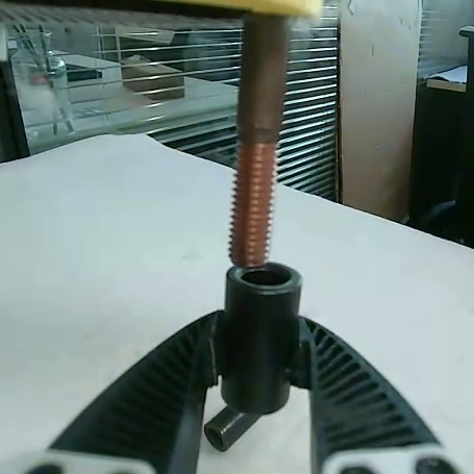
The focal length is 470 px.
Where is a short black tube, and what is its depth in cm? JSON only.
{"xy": [223, 427], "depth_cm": 27.0}
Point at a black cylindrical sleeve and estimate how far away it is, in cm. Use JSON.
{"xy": [260, 324], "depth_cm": 12.5}
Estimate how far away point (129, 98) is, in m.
0.97
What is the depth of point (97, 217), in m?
0.53
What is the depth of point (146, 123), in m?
1.02
